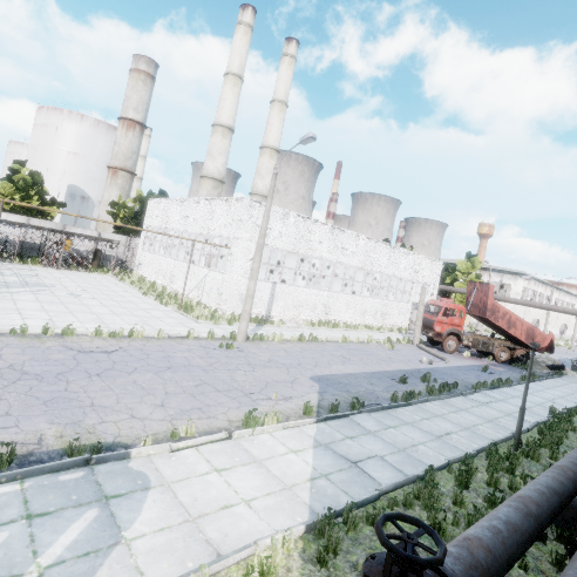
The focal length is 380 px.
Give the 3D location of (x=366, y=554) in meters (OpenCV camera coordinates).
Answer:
(1.25, 4.14, 6.23)

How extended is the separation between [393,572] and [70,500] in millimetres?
5014

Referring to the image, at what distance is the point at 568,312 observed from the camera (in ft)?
107

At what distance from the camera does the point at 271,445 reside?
9157 millimetres

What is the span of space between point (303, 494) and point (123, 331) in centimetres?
1098

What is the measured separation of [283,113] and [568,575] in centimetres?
4986

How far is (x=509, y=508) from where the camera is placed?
577 centimetres

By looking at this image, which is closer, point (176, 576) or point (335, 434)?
point (176, 576)

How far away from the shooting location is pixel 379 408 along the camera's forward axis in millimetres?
12847

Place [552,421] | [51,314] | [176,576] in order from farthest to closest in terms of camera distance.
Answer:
[51,314]
[552,421]
[176,576]

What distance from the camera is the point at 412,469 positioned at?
9227 millimetres

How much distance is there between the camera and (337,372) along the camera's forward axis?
660 inches

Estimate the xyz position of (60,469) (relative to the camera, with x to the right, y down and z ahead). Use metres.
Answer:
(-3.86, 3.04, 6.90)

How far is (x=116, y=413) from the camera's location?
9.30 m

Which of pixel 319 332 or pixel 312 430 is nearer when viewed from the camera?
pixel 312 430

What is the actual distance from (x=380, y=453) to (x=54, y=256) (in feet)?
109

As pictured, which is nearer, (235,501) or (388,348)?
(235,501)

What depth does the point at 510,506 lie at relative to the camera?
585 cm

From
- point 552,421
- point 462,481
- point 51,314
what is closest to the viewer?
point 462,481

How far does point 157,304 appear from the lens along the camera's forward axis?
24965 mm

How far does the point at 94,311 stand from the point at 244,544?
649 inches

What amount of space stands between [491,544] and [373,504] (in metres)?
2.95

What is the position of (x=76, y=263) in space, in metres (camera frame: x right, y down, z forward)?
(-19.60, -2.52, 35.97)
